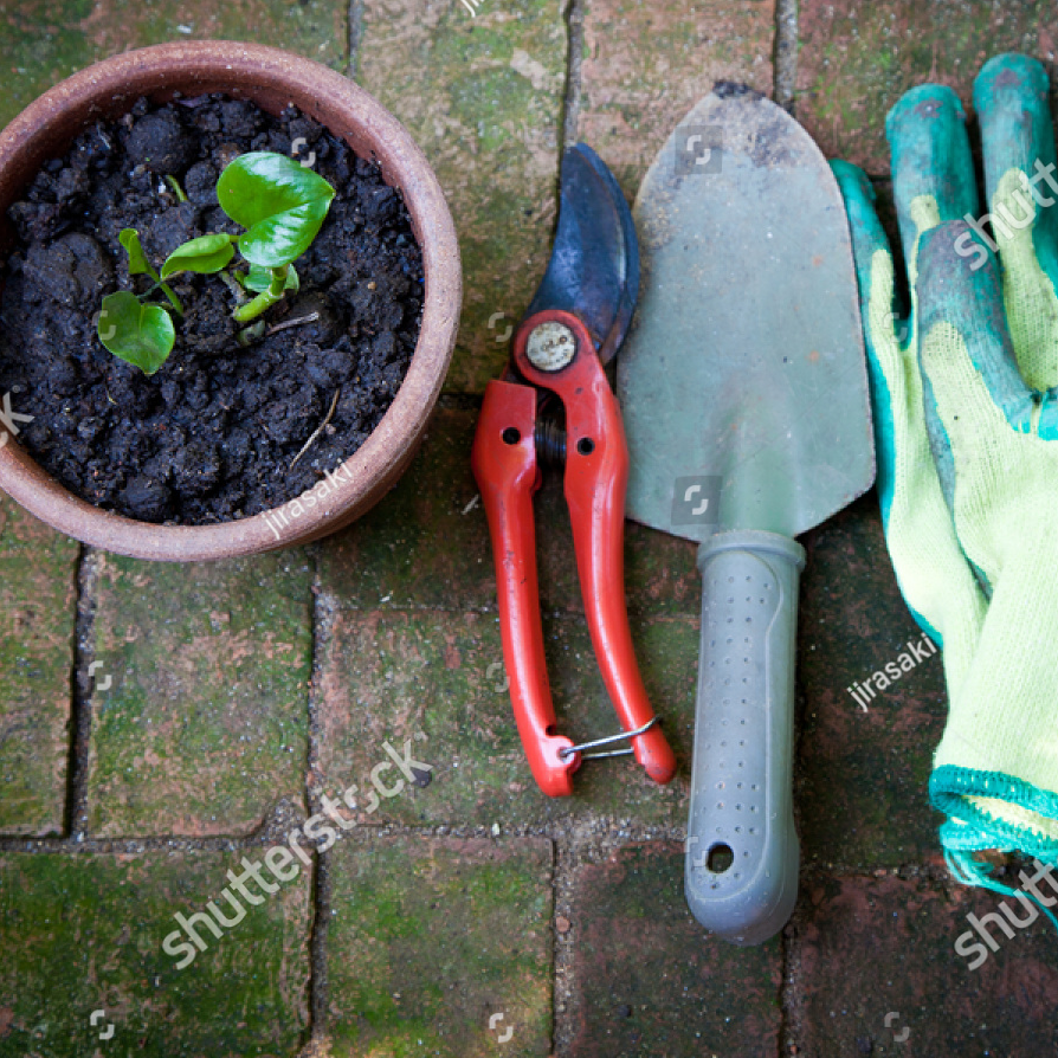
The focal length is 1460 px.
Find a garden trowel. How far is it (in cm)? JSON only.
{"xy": [747, 459], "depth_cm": 47.8}
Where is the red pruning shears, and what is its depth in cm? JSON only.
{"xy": [591, 469], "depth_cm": 46.2}
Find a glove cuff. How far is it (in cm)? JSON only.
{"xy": [1043, 829], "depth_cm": 45.4}
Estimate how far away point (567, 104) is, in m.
0.50
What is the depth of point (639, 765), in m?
0.48
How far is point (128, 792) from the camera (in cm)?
48.3
